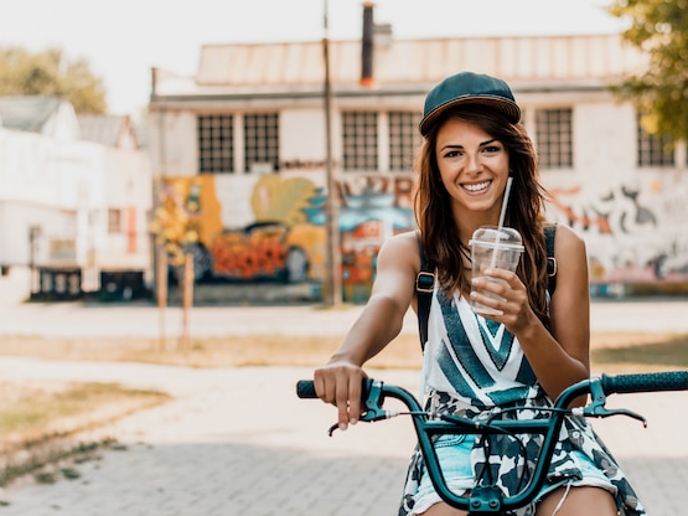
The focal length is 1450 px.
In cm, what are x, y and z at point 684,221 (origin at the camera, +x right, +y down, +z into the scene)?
(977, -105, 4158)

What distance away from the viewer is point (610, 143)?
41808 millimetres

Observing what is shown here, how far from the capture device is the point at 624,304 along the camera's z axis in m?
38.0

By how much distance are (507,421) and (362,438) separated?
894cm

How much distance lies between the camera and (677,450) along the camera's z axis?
11.2 meters

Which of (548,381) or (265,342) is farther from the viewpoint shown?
(265,342)

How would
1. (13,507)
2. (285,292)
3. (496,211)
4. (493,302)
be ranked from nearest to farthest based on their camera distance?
(493,302), (496,211), (13,507), (285,292)

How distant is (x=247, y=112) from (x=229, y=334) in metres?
17.4

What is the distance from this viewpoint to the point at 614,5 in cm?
2065

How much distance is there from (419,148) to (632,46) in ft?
59.1

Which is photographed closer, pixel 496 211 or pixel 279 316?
pixel 496 211

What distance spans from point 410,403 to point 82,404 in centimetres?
1149

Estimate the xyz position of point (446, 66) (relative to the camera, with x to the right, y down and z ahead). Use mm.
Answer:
(3128, -5823, 44142)

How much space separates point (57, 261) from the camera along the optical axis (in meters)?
45.1

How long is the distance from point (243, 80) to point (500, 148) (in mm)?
41331

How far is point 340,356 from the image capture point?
130 inches

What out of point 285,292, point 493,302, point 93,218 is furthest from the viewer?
point 93,218

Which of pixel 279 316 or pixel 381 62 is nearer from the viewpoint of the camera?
pixel 279 316

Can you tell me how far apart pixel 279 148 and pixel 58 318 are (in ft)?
34.9

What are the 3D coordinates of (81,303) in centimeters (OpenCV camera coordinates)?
(-772, 133, 4269)

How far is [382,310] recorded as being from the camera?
3.58 meters

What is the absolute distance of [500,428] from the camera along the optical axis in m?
3.23

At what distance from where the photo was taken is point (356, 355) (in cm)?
336
